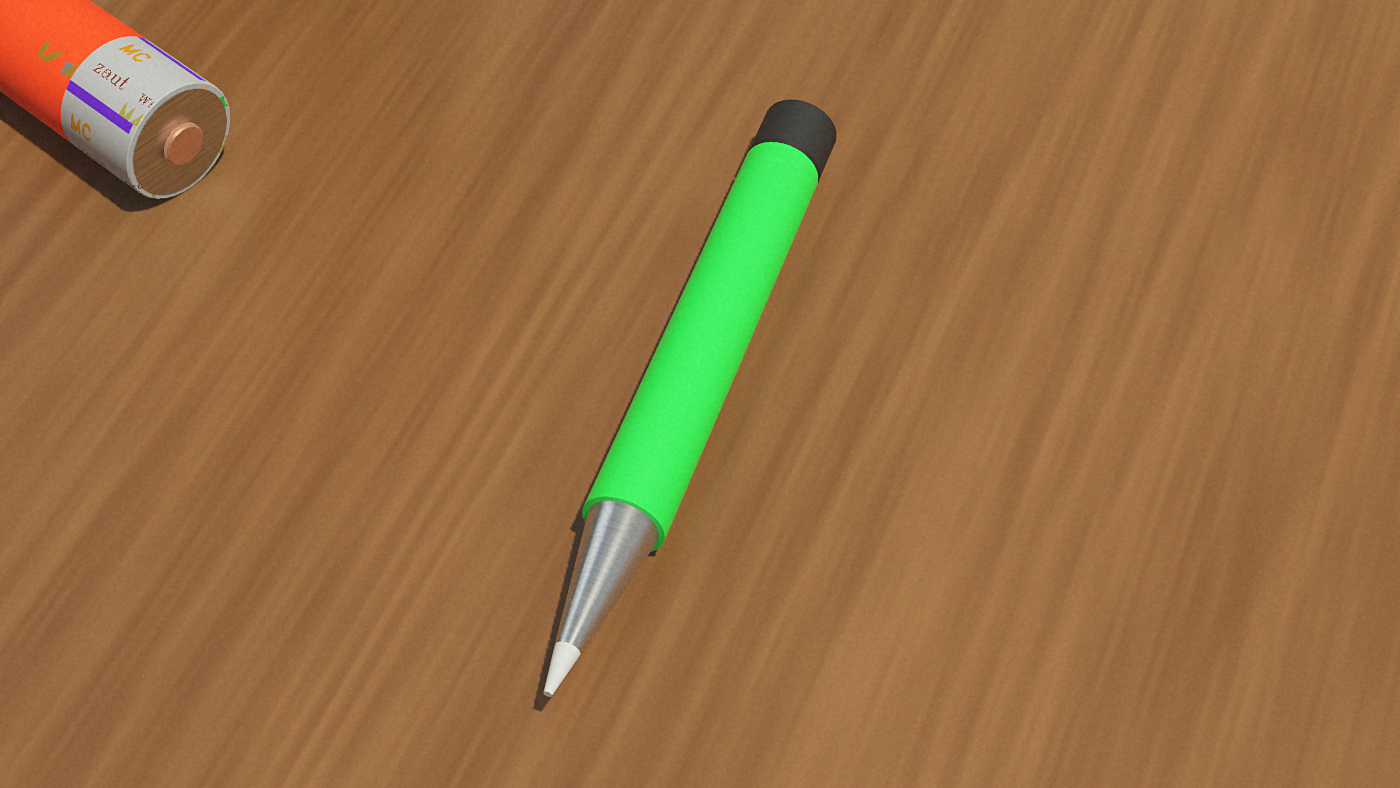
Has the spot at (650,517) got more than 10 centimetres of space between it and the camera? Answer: Yes
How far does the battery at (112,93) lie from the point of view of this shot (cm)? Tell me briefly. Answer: Close to 33.3 centimetres.
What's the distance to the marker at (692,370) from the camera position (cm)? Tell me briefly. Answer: 30.9 centimetres, roughly.
